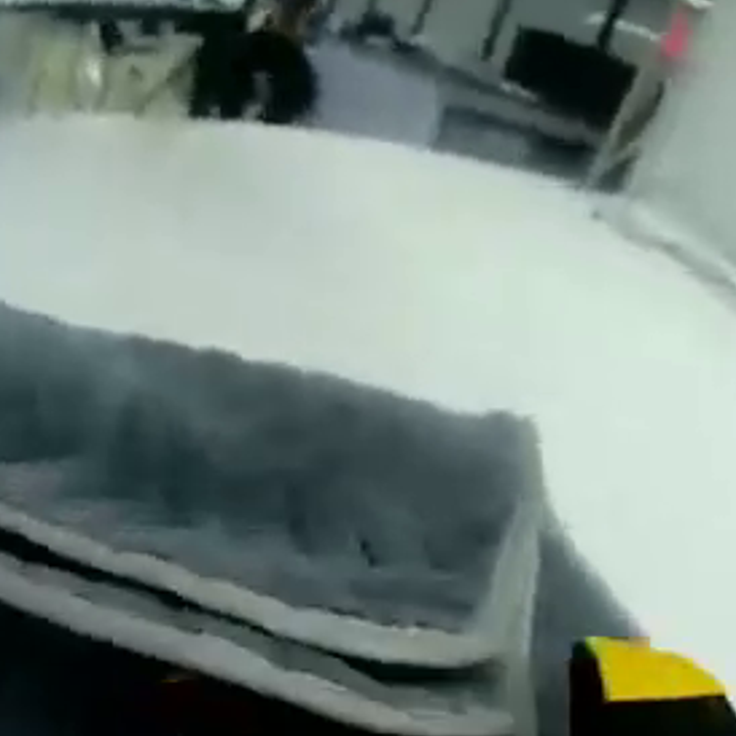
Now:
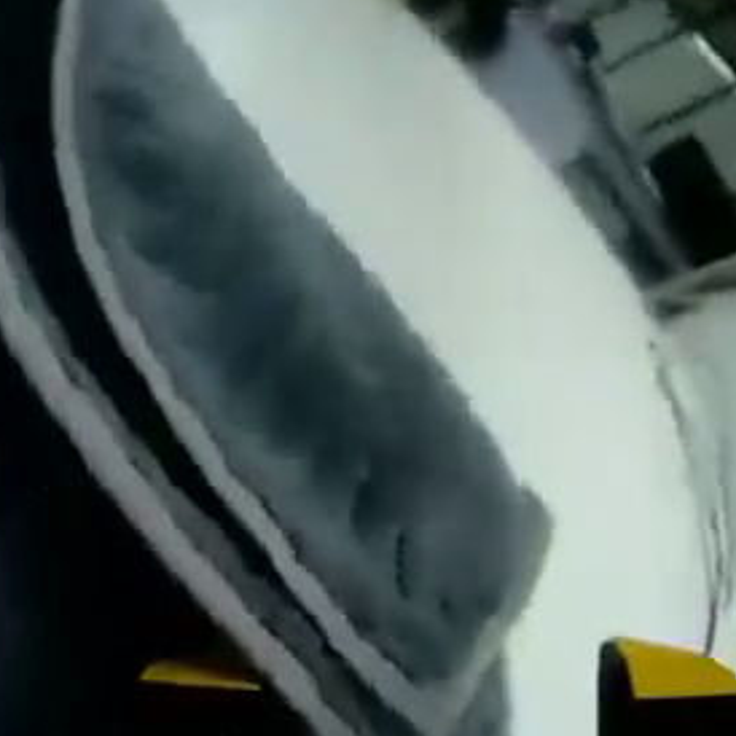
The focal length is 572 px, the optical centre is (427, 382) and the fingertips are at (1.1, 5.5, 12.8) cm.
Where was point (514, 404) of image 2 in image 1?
[477, 354]
